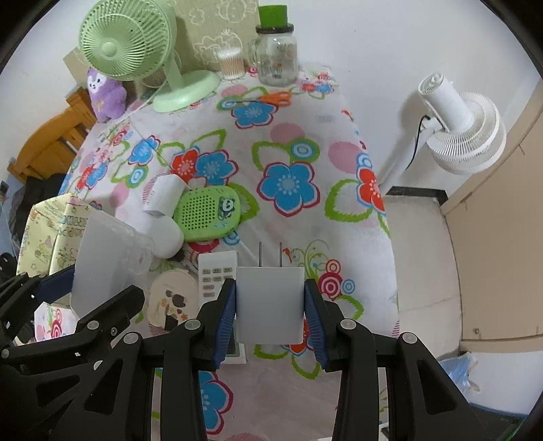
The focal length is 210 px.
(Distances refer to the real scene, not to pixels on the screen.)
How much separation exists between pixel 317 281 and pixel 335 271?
0.02m

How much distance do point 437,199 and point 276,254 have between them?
134.4 cm

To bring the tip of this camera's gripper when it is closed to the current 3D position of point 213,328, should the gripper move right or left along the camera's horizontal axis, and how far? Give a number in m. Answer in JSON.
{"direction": "left", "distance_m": 0.024}

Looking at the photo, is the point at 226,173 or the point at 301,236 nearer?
the point at 301,236

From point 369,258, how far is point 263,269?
0.16m

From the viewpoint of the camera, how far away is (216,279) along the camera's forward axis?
21.0 cm

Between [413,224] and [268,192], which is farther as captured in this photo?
[413,224]

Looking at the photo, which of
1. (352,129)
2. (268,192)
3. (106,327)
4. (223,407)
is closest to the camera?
(106,327)

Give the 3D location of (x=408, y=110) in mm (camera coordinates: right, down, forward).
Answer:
(473, -415, 506)

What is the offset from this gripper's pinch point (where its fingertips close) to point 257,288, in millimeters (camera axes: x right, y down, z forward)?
(-8, -5, -14)

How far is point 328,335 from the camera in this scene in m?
0.07

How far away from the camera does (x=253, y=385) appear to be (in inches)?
7.14

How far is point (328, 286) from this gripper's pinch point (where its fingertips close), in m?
0.11

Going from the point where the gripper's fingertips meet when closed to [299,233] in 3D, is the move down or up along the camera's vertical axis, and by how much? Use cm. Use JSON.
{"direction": "up", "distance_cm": 3.5}

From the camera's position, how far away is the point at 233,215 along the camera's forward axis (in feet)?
0.81

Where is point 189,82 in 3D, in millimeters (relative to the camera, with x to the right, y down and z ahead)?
(-189, -351, 372)

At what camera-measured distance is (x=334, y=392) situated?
0.17m

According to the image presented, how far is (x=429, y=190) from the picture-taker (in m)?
0.97

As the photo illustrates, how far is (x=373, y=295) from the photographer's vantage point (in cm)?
20.7

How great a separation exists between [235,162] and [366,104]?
1.717 ft

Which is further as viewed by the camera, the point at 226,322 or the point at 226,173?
the point at 226,173

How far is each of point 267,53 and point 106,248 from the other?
1.349 feet

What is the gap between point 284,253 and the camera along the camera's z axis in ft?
0.77

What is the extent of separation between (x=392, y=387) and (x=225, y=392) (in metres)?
0.20

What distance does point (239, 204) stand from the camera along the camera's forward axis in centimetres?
25.4

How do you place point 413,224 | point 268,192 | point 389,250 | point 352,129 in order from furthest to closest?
point 413,224, point 352,129, point 268,192, point 389,250

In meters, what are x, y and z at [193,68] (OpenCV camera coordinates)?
(-0.206, -0.445, 0.409)
